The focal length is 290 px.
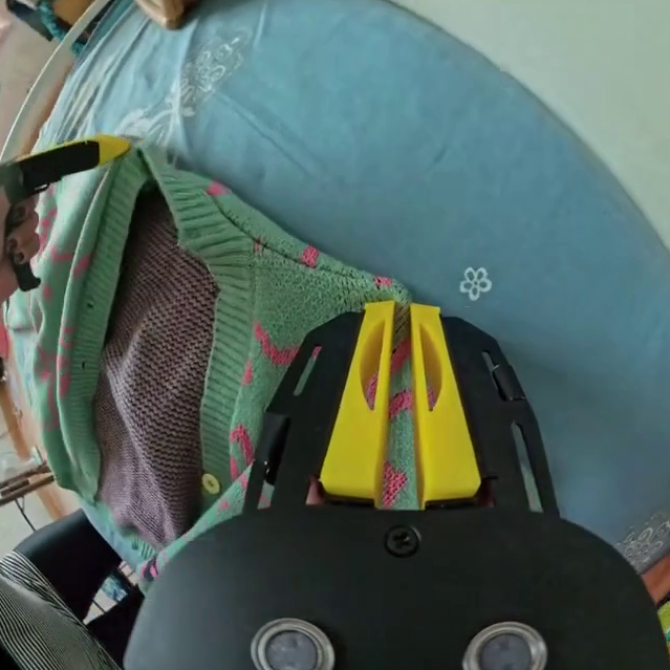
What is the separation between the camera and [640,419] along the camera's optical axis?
138 millimetres

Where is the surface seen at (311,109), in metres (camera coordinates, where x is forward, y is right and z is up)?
(0.184, -0.026, 0.168)

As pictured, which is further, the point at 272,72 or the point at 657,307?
the point at 272,72

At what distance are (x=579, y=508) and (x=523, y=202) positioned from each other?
261 millimetres

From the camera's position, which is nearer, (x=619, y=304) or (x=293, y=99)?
(x=619, y=304)

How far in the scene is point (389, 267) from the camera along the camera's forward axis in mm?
186

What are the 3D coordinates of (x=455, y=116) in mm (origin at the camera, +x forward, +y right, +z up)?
(150, 74, 147)

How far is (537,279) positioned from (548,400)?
0.284 feet

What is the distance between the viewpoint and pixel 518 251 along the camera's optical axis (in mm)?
155

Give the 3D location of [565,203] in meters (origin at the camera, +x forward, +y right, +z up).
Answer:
(0.135, 0.144, 0.084)

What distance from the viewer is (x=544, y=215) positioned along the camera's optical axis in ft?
0.47

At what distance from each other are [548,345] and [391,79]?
222 mm

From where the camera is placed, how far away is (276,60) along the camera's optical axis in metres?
0.19

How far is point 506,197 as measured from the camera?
150 mm

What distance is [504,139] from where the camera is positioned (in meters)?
0.14

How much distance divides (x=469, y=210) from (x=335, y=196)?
0.302ft

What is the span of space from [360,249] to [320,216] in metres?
0.04

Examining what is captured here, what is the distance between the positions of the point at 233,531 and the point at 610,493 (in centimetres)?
29.3

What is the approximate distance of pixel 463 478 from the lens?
2.31 inches

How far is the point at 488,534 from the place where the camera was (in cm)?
4.3
